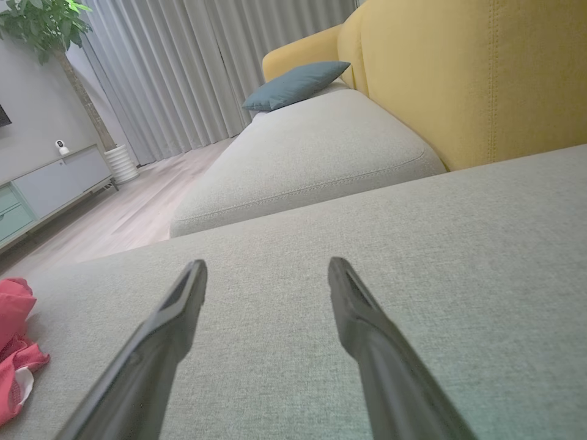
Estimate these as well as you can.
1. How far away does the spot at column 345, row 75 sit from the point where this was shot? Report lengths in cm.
The camera is 186.7 centimetres from the spot at column 345, row 75.
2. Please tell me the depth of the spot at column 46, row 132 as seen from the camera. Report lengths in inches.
It's 103.3 inches away.
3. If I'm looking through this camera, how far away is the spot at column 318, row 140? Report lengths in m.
Close to 0.692 metres.
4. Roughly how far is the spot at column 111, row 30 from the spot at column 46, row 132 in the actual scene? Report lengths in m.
Just about 1.450 metres.
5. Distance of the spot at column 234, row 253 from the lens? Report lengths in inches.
That's 12.1 inches.
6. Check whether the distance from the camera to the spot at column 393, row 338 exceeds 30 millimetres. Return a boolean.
True
